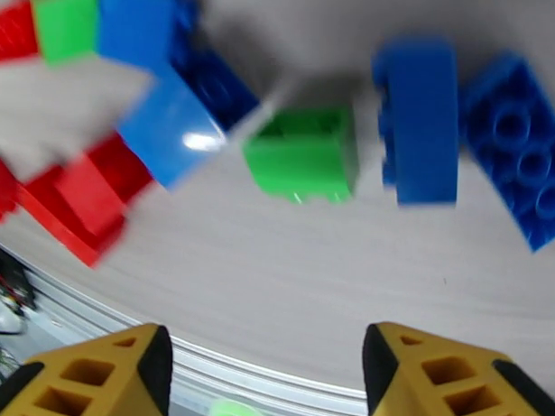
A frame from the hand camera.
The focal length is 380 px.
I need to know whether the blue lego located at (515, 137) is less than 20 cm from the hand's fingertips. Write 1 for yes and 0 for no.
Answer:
1
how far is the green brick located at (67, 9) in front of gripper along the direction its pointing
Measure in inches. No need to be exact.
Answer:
4 in
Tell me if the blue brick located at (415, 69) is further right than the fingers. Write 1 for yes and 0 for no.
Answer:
1
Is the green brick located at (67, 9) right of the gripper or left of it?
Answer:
Left
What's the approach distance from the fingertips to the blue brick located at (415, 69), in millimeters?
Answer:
34 mm
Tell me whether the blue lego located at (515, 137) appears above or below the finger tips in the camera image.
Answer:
Above
